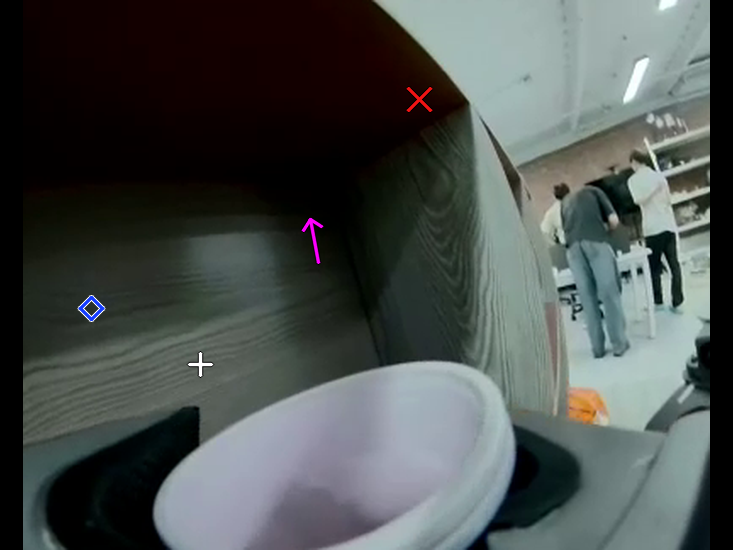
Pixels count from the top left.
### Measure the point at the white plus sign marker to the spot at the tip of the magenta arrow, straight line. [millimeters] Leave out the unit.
138

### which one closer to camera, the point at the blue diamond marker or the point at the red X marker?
point at the blue diamond marker

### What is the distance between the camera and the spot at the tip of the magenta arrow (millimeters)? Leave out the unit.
204

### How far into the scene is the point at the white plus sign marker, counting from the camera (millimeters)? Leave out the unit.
112

